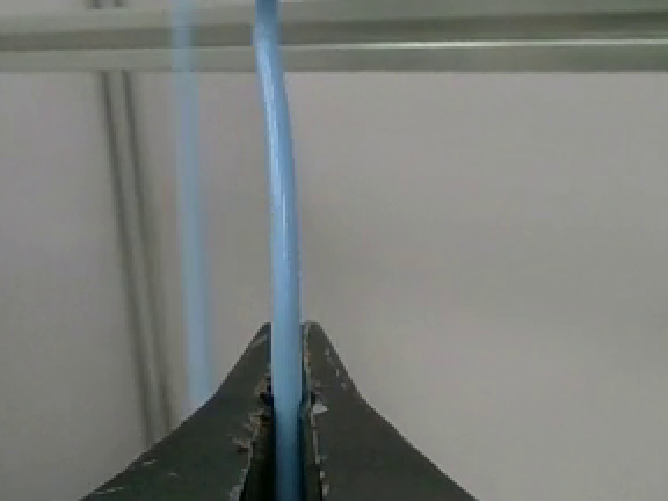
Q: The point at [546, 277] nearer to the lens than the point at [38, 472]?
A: yes
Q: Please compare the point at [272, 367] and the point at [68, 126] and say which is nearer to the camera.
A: The point at [272, 367] is nearer the lens.
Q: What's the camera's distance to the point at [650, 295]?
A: I'd say 0.643 meters.
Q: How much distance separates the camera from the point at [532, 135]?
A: 0.662 meters.
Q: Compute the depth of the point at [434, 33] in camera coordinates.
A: 0.334 meters or so.
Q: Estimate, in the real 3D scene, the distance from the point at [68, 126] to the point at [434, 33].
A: ~0.601 meters
